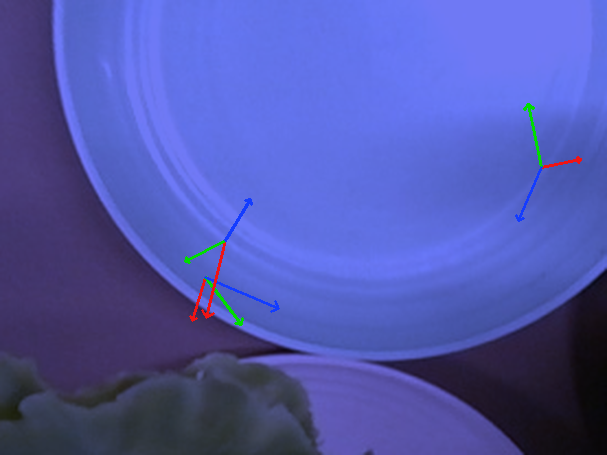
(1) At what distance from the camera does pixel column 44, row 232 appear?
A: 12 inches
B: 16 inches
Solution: A
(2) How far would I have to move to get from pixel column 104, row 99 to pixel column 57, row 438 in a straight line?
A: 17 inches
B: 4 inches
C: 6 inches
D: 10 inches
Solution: C
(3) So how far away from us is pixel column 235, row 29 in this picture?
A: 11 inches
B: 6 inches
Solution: A
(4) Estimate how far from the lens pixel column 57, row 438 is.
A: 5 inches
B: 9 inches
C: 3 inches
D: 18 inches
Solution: A
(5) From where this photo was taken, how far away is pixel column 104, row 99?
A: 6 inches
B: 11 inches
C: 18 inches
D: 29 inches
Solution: B
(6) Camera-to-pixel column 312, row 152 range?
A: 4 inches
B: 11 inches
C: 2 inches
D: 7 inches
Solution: B
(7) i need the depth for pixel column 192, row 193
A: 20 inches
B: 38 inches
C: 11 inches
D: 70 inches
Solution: C
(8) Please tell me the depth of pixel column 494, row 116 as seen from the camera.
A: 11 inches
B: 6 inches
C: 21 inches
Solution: A
